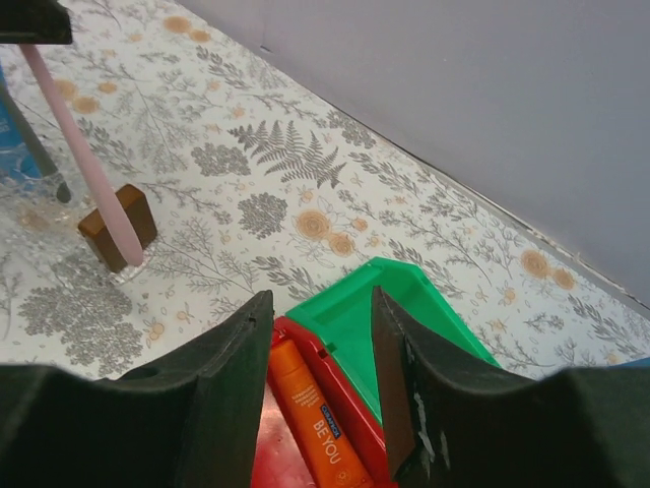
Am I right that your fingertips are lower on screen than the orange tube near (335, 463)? No.
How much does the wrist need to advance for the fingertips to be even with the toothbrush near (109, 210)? About 8.0 cm.
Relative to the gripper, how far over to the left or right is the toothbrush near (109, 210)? Left: 12.3 cm.
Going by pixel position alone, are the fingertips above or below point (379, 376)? Above.
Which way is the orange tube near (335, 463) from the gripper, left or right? Right.
